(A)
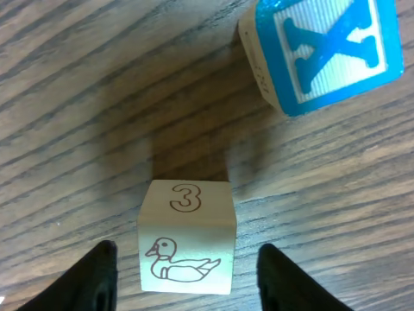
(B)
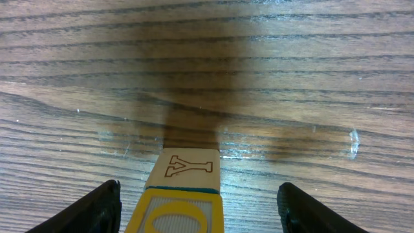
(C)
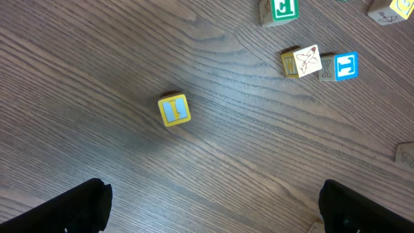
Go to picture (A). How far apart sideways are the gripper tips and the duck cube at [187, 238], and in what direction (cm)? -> left 0.2
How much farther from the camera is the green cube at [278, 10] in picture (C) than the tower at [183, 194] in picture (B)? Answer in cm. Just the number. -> 14.4
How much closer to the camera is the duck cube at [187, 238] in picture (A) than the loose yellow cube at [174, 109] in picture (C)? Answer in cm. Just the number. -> 13.9
